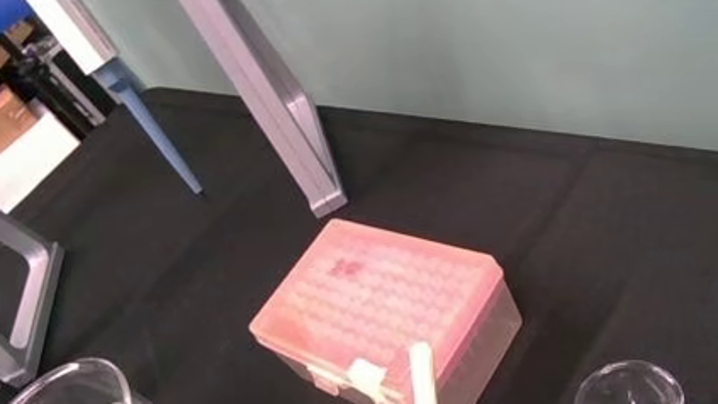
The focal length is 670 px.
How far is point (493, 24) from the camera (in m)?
0.790
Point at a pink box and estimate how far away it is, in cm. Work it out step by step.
Location: (367, 292)
Edge pixels: (301, 258), (489, 374)
Size in the image = sqrt((489 - 301)^2 + (374 - 258)^2) = 221 px
True size: about 12.1 cm
Distance from the camera = focal length * true size / size in the image = 670 * 12.1 / 221 = 36.7 cm
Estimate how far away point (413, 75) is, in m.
0.958
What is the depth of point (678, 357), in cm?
30.2
